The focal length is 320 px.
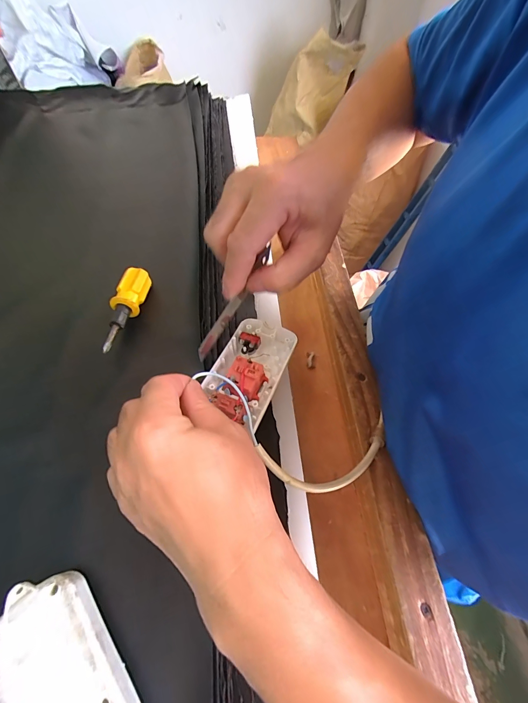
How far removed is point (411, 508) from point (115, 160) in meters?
0.576

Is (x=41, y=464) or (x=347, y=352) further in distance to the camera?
(x=347, y=352)

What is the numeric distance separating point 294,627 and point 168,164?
0.523 meters

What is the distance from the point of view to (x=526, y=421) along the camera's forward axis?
0.510 ft

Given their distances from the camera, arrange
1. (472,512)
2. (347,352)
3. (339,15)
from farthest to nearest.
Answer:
(339,15)
(347,352)
(472,512)

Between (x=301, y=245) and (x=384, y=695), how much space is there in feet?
0.765

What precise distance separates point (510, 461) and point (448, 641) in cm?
15.7

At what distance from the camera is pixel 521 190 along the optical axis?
16.7 centimetres

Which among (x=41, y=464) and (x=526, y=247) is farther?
(x=41, y=464)

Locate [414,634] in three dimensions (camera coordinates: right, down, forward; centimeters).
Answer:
(10.6, 20.1, 22.3)

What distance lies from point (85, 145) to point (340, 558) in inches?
25.12

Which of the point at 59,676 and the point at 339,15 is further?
the point at 339,15

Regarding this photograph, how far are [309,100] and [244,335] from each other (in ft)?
5.387

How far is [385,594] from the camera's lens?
9.95 inches

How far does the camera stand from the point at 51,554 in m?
0.215

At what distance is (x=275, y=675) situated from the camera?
0.128 metres

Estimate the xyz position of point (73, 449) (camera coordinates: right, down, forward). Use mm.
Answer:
(-153, 79, 254)

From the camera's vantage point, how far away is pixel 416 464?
24.7 centimetres

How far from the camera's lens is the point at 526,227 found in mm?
163

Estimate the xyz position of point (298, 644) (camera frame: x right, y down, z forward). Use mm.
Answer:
(14, 118, 127)

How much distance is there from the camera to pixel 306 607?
0.132 meters

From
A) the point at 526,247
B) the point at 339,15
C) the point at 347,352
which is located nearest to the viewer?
the point at 526,247

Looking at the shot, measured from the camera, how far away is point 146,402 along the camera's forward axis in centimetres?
17.8
